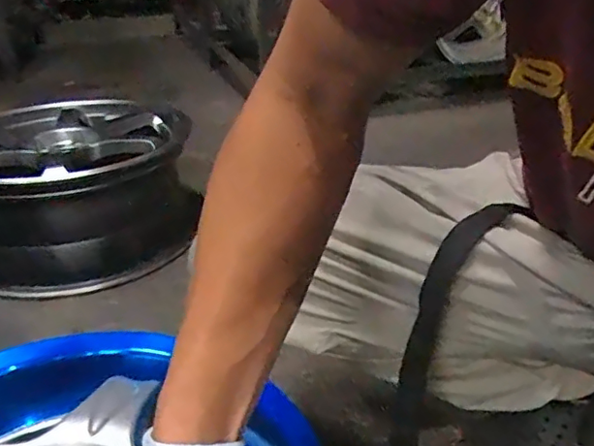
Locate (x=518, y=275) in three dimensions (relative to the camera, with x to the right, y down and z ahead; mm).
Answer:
(162, 39, 420)

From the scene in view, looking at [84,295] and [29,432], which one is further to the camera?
[84,295]

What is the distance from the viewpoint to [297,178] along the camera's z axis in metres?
0.326

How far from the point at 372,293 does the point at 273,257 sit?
186 millimetres

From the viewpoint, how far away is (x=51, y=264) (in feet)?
2.940

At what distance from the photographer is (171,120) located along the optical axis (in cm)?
111.3

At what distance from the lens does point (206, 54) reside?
1.877 meters

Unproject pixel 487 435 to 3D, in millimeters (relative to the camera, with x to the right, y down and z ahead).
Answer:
(204, 227, 611)

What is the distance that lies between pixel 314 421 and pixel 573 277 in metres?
0.399

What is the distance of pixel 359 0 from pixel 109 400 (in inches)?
15.24

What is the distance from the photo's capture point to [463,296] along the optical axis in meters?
0.452

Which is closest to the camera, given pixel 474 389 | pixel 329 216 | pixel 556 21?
pixel 556 21

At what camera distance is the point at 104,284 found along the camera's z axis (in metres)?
0.908

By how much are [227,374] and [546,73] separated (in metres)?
0.224

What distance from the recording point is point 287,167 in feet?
1.071

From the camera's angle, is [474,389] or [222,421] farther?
[474,389]

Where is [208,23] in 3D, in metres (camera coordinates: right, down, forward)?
(-0.328, -0.739, 2.065)

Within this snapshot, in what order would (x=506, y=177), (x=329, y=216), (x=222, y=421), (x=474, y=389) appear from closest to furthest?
(x=222, y=421)
(x=329, y=216)
(x=506, y=177)
(x=474, y=389)

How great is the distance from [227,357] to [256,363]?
0.065 feet

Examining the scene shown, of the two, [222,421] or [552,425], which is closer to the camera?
[222,421]

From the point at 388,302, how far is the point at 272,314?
0.601 ft

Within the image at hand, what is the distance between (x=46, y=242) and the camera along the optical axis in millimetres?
873

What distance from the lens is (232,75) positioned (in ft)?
6.434
